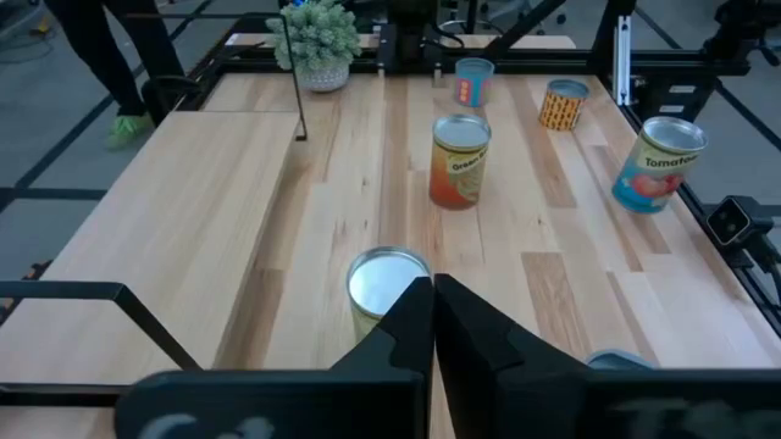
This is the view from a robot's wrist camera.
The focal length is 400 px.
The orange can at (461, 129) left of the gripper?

no

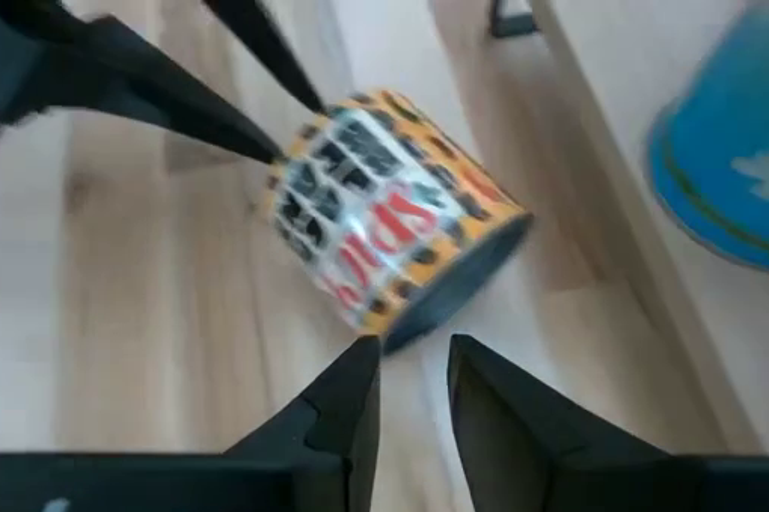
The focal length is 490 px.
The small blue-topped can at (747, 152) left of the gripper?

no

